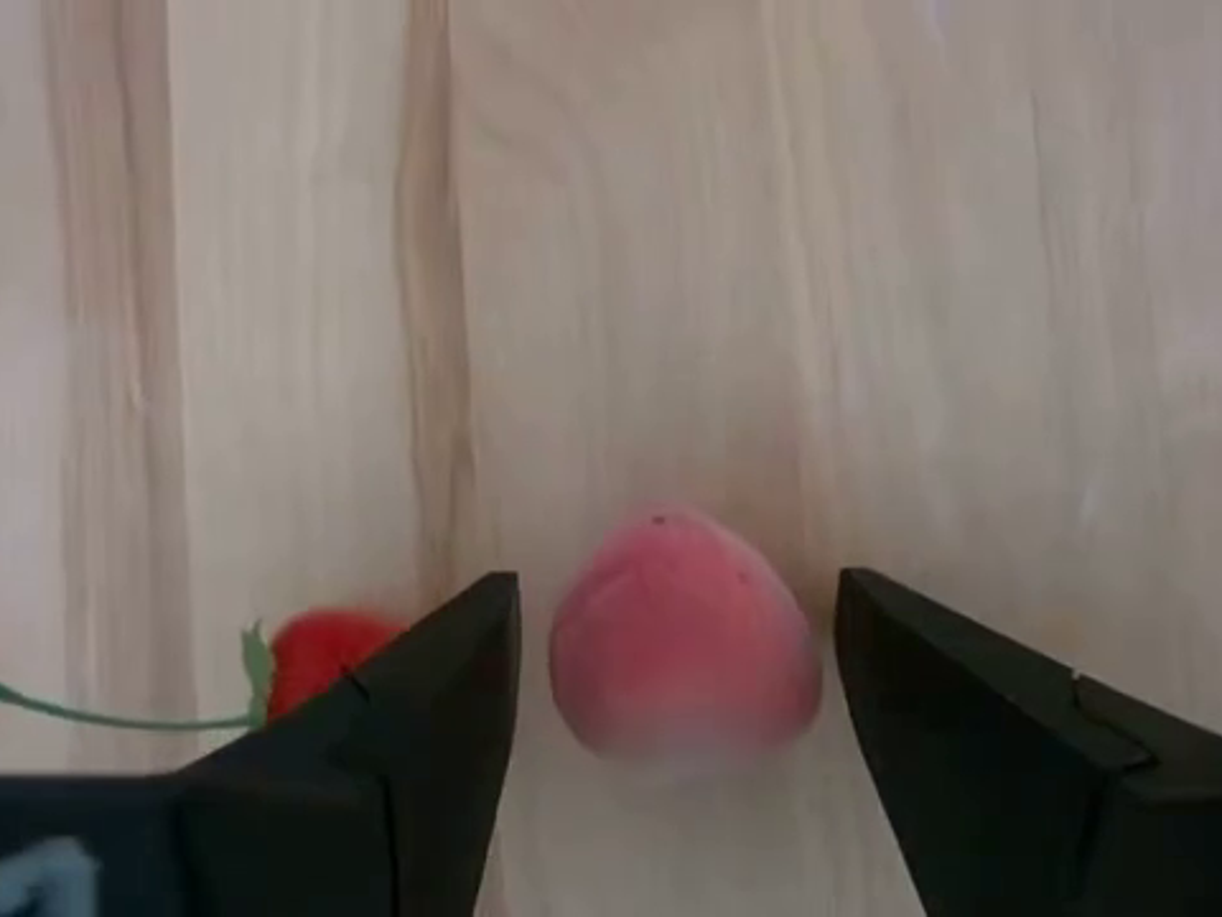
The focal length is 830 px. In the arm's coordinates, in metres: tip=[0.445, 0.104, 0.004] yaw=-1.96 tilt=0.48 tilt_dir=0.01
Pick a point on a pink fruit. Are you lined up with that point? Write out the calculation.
Pink fruit: pixel (686, 635)
Spot straight below the gripper: (677, 602)
Gap right in the picture ≈ 0.002 m
Gap up in the picture ≈ -0.002 m
Picture right, in the arm's axes = (cos(yaw), sin(yaw)) = (cos(-1.96), sin(-1.96)) = (-0.379, -0.925)
Picture up, in the arm's axes = (-sin(yaw), cos(yaw)) = (0.925, -0.379)
Move = gap right × picture right + gap up × picture up = 0.002 × (-0.379, -0.925) + (-0.002) × (0.925, -0.379) = (-0.003, -0.001) m
Target = tip + move = (0.445, 0.104) + (-0.003, -0.001) = (0.442, 0.103) m
Distance to move = √((-0.003)² + (-0.001)²) = 0.003 m
Lined up (within 0.02 m)? 0.003 < 0.02, so yes
